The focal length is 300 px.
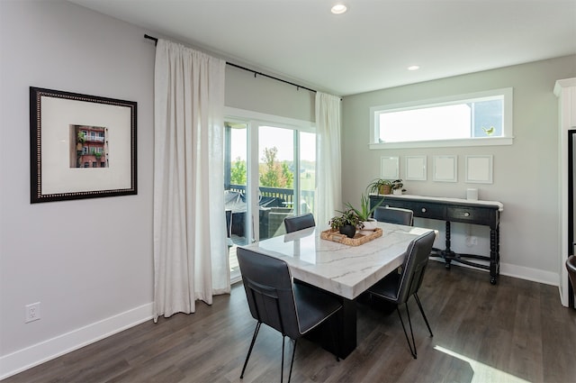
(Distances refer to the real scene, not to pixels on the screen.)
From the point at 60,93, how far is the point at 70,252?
1.19m

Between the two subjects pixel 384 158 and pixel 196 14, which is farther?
pixel 384 158

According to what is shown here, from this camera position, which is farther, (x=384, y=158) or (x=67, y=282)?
(x=384, y=158)

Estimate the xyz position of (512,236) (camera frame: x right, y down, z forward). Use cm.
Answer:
(282, 56, 373)

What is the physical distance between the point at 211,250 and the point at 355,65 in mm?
2708

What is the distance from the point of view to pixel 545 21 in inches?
97.5

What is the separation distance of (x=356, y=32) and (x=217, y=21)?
123 centimetres

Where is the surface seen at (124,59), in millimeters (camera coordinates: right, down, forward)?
(-1383, -1120, 2516)

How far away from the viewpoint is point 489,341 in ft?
7.73

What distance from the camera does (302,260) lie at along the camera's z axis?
199 cm

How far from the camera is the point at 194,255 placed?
2953 millimetres

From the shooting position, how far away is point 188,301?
111 inches

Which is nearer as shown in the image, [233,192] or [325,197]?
[233,192]

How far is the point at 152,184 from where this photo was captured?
2723 millimetres

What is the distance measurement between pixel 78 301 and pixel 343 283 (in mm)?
2107

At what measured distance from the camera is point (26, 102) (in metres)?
2.04

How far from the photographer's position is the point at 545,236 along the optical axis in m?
3.51

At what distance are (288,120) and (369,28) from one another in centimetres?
179

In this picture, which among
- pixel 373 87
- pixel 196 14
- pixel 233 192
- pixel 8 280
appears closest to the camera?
pixel 8 280

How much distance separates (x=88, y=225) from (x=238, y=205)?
1661 mm

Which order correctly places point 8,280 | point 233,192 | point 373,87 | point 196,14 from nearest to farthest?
point 8,280 < point 196,14 < point 233,192 < point 373,87

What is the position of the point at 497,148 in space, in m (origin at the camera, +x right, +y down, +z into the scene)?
(2.66, -0.55, 3.78)

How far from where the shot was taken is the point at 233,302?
3.07 m
